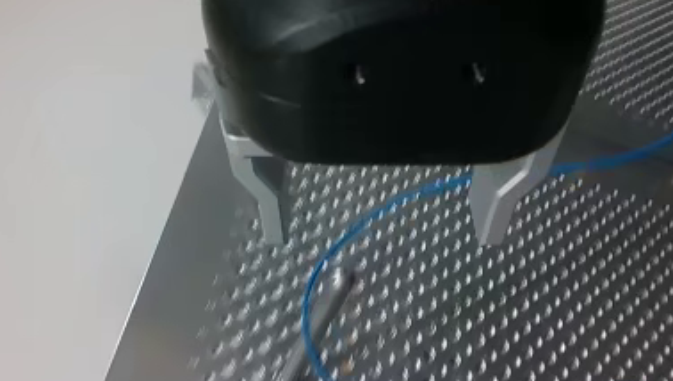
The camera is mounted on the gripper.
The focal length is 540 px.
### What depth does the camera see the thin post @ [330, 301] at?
roughly 25.3 centimetres

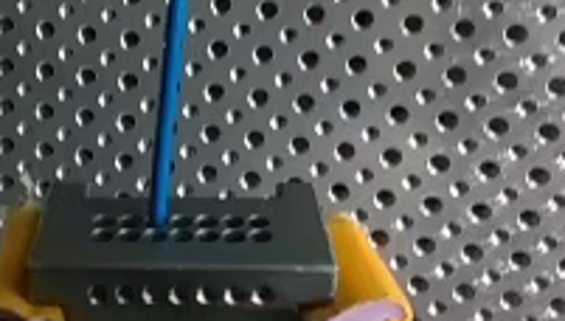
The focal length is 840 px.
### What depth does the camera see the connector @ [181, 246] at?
roughly 11.4 centimetres

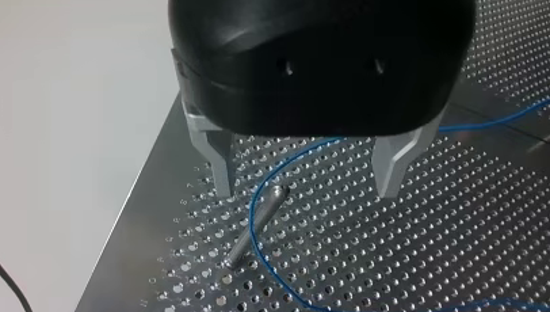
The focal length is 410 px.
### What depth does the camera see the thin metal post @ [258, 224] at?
roughly 30.5 centimetres

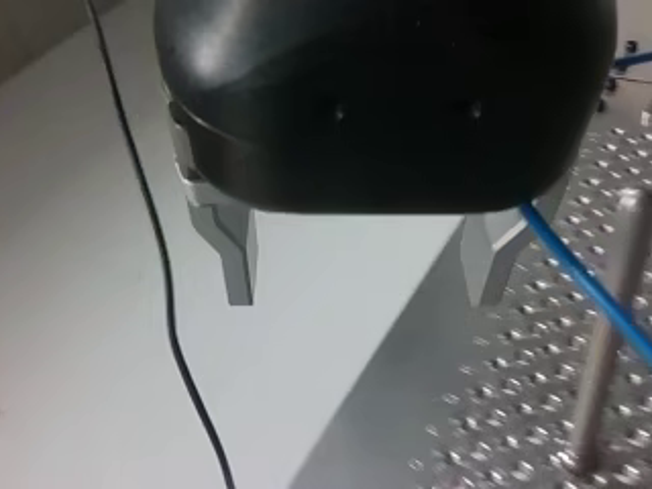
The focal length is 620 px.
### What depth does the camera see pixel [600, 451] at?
roughly 28.5 centimetres

